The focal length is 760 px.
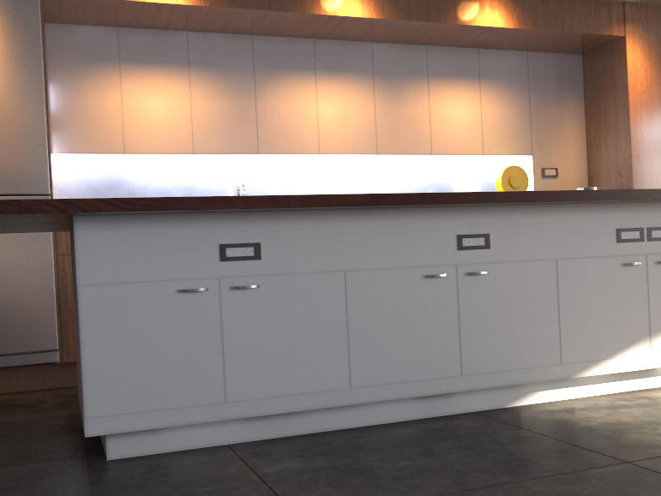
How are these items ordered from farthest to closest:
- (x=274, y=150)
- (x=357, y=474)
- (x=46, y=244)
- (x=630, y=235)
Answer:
(x=274, y=150) > (x=46, y=244) > (x=630, y=235) > (x=357, y=474)

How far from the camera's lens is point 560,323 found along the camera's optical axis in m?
3.44

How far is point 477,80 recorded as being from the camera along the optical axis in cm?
640

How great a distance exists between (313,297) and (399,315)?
387mm

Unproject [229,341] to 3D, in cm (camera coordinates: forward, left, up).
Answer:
(293, 39, -36)

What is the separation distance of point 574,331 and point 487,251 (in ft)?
1.93

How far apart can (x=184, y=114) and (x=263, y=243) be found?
2.86 m

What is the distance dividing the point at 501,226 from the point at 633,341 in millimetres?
901

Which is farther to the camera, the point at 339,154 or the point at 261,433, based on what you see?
the point at 339,154

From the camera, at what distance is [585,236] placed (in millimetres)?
3506

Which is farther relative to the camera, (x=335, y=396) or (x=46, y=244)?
(x=46, y=244)

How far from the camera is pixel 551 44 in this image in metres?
6.39

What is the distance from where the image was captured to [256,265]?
2977mm

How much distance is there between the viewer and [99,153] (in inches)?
211

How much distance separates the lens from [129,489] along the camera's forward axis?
7.95ft

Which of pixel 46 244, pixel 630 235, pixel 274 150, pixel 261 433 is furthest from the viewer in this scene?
pixel 274 150

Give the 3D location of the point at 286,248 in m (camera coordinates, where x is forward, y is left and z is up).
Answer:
(3.02, 0.17, 0.00)

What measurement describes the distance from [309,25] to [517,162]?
2.34 meters

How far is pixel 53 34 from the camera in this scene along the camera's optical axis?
5287mm

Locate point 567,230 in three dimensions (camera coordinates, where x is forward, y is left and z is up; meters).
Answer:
(3.47, -1.09, 0.08)

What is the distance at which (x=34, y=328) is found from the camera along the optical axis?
4614mm

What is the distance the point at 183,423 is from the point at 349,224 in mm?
1023
